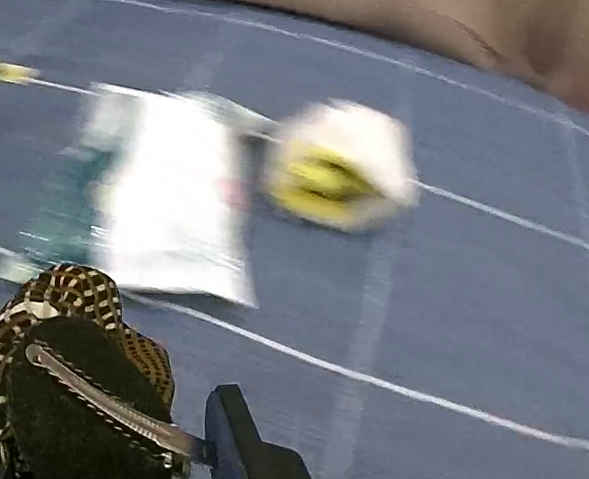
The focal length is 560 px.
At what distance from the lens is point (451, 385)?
0.213 metres

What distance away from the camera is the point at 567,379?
226mm

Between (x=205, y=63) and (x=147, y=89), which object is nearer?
(x=147, y=89)

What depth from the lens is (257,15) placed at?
397 mm

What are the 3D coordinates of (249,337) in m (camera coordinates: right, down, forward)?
(-0.016, 0.037, 0.210)

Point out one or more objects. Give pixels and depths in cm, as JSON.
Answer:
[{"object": "white packet", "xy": [179, 204], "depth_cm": 21.2}, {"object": "black hair clip", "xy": [93, 413], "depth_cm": 9.0}]

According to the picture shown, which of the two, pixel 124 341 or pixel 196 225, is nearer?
pixel 124 341

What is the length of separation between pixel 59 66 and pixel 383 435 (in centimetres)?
28.3

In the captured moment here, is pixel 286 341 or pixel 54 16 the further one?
pixel 54 16

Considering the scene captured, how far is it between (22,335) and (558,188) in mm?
317

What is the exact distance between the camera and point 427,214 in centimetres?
28.0

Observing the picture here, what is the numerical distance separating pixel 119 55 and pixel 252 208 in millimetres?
158

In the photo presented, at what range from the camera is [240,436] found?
96mm

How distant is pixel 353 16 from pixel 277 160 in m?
0.202

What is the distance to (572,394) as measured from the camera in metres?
0.221

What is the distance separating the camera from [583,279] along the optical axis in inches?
10.72

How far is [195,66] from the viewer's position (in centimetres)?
33.8

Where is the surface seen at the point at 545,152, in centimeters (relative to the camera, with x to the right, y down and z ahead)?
(17.2, -5.6, 34.6)
